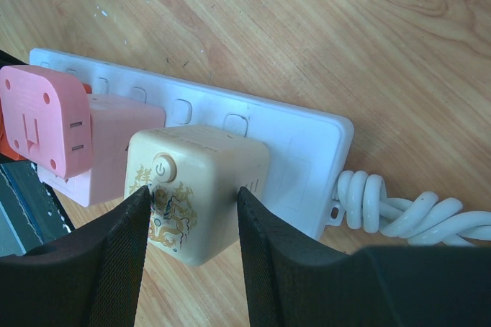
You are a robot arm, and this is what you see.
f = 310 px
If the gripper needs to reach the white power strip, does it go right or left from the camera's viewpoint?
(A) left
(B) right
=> B
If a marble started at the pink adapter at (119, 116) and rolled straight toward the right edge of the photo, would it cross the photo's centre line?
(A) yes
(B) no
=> A
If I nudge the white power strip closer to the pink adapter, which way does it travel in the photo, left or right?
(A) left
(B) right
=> A
